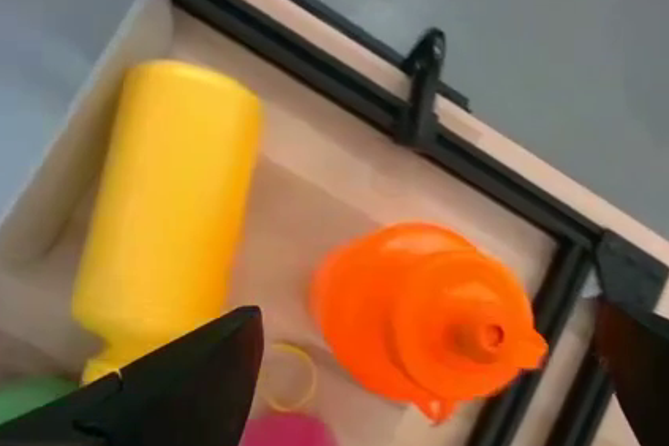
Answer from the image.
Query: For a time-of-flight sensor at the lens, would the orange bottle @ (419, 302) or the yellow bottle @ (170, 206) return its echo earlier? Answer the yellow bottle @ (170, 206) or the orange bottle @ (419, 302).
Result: the orange bottle
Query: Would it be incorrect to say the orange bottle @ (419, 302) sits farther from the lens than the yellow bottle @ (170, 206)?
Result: yes
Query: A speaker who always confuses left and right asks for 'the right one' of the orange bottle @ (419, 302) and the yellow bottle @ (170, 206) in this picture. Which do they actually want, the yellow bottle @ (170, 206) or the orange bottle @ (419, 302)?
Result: the yellow bottle
